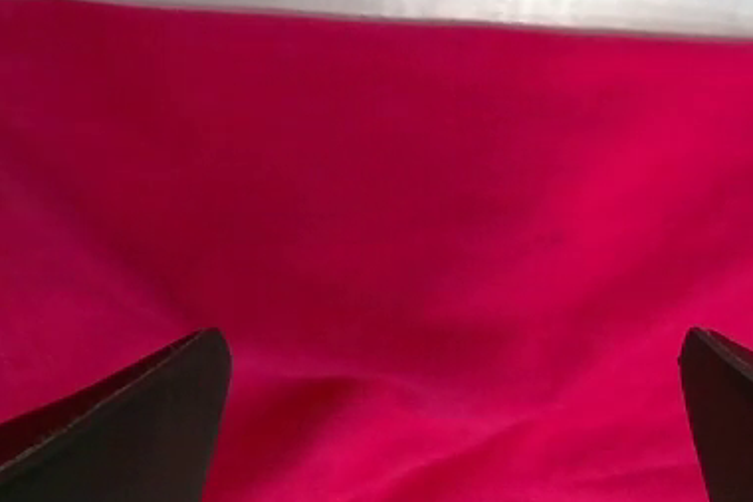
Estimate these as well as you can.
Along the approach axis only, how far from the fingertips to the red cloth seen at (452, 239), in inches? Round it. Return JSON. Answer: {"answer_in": 2}
